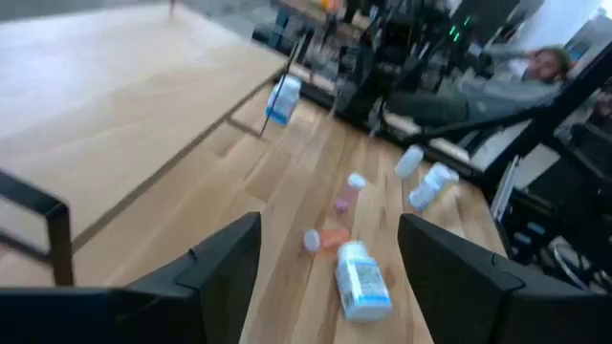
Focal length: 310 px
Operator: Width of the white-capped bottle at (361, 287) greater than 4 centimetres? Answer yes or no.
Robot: Yes.
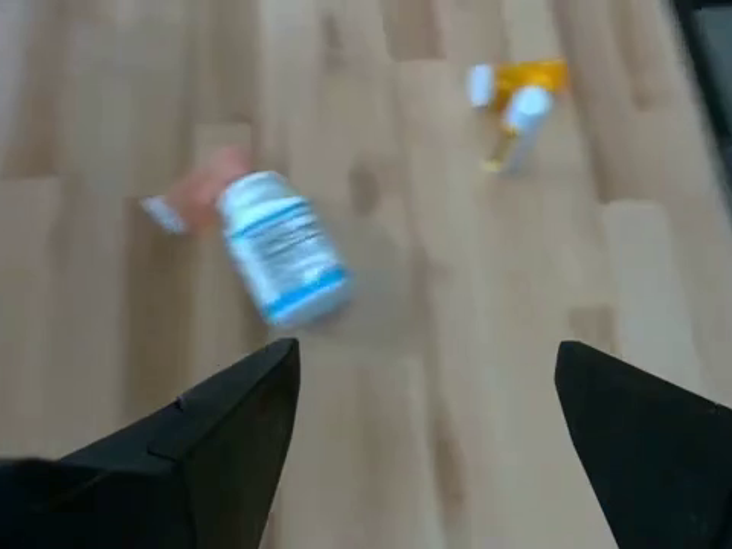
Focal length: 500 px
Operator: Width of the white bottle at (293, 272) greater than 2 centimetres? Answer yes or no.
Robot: Yes.
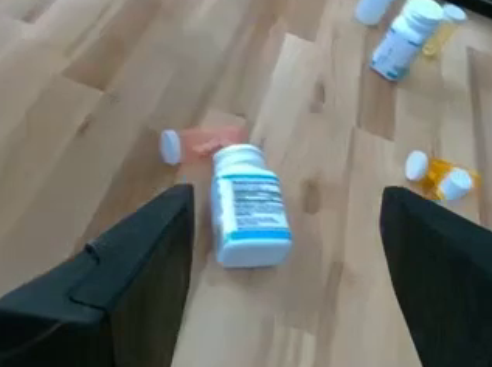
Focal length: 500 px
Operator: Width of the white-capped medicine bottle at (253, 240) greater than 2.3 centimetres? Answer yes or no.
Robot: Yes.
